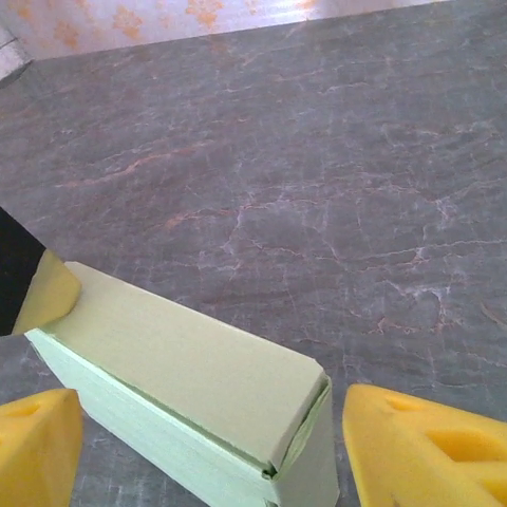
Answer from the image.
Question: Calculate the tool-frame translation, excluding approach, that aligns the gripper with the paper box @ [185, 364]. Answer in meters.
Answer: left: 0.009 m, then down: 0.031 m

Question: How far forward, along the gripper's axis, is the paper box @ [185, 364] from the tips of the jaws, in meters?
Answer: 0.048 m

